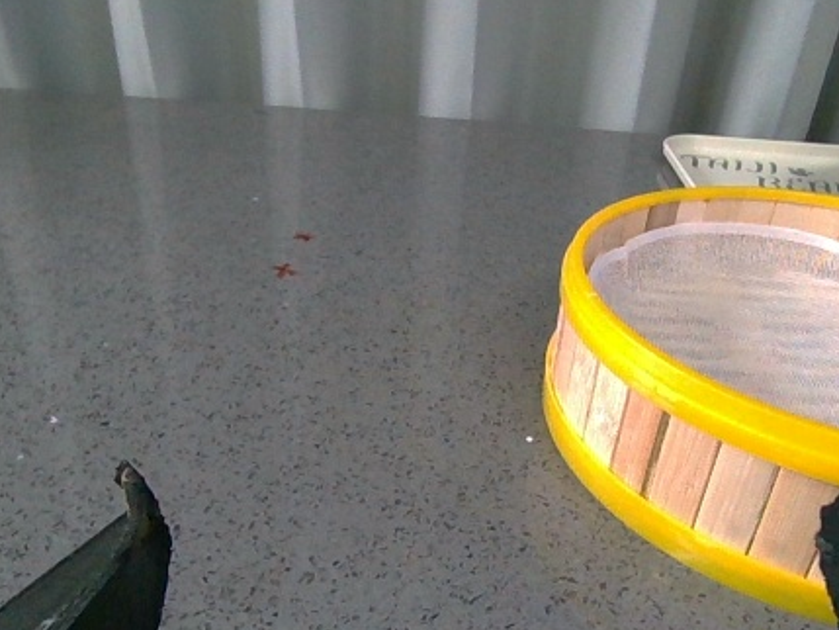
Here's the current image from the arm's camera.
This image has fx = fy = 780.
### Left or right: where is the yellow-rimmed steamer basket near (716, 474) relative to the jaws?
right

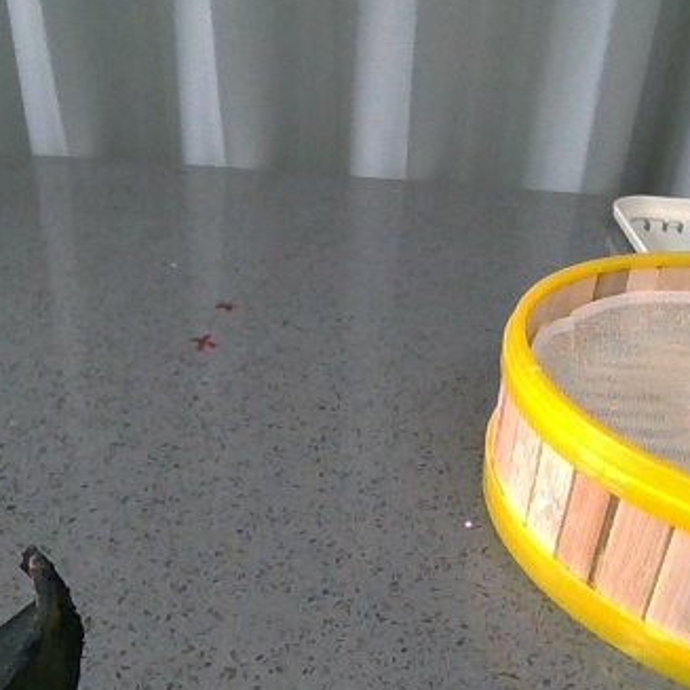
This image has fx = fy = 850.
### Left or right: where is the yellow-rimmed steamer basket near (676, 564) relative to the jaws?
right

